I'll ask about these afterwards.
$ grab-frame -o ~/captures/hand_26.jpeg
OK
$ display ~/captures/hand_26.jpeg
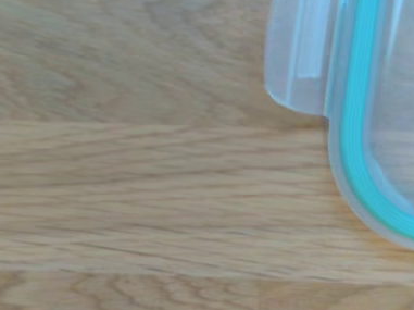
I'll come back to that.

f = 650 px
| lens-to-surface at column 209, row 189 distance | 8.5 inches |
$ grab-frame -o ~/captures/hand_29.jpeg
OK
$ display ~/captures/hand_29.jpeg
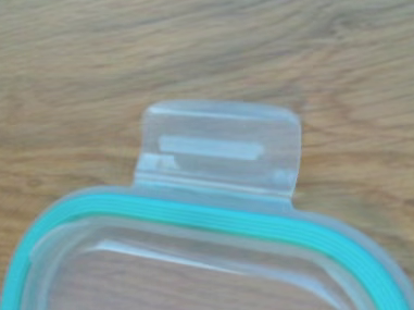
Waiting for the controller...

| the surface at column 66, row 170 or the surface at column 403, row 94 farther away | The surface at column 66, row 170 |
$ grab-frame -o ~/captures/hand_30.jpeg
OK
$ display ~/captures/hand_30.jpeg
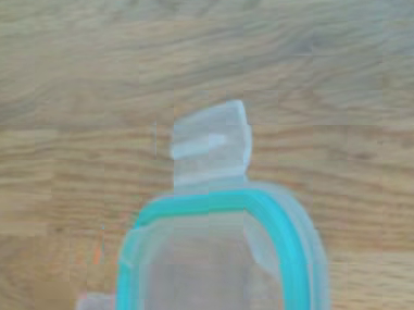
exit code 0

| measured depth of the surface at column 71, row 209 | 11.6 inches |
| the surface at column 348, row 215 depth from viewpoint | 9.9 inches |
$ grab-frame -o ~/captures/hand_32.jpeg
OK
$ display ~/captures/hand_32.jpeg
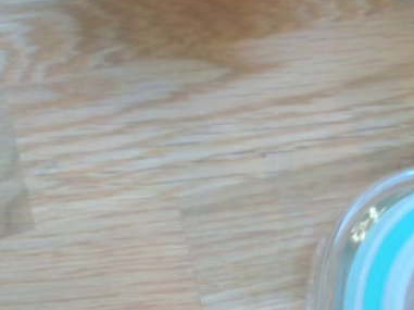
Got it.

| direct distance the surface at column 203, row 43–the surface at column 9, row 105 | 2.9 inches |
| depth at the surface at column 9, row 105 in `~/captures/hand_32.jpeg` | 9.0 inches |
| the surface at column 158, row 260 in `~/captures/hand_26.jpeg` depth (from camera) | 8.4 inches |
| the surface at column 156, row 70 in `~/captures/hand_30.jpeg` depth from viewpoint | 11.6 inches |
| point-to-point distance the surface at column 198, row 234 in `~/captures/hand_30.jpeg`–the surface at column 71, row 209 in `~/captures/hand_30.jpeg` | 2.5 inches |
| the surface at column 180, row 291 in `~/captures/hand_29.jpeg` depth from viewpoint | 7.3 inches |
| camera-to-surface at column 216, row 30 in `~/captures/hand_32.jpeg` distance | 9.7 inches |
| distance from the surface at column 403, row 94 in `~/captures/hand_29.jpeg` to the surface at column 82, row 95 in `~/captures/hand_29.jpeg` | 4.0 inches |
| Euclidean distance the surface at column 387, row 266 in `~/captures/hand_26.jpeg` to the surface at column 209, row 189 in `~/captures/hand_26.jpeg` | 2.5 inches |
